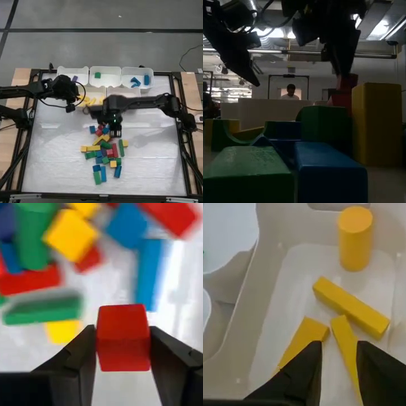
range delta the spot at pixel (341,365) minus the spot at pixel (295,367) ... 14.5 cm
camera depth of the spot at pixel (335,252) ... 26.9 cm
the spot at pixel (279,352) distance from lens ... 23.8 cm
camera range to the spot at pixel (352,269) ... 25.1 cm
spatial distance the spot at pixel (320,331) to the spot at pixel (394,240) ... 11.3 cm
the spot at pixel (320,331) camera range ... 21.9 cm
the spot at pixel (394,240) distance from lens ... 23.3 cm
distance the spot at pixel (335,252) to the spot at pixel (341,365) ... 12.2 cm
